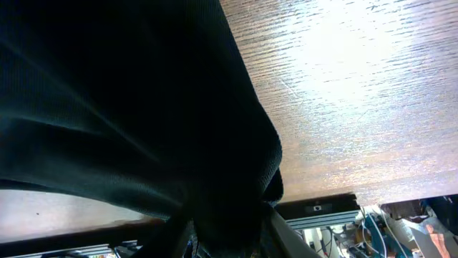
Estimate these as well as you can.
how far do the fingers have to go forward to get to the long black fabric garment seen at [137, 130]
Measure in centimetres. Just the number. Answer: 5.4
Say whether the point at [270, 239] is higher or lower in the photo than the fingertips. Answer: lower
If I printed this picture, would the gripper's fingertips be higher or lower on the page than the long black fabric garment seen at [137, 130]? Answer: lower
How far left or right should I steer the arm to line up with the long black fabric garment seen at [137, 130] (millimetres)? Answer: 54 left
